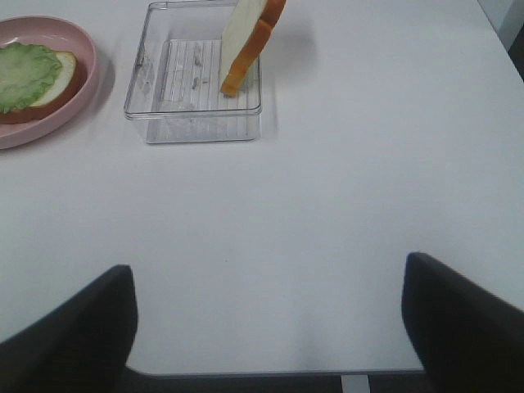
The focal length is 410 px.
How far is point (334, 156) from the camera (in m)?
0.42
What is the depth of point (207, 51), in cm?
51.3
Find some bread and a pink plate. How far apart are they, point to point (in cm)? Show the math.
Bread: pixel (66, 85), depth ~ 45.1 cm
Pink plate: pixel (57, 33), depth ~ 51.4 cm
Difference across the image ~ 9.0 cm
Depth difference = 51.4 - 45.1 = 6.3 cm
Total distance = sqrt(difference across the image**2 + depth difference**2) = sqrt(9.0**2 + 6.3**2) = 11.0 cm
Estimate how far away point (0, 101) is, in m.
0.44
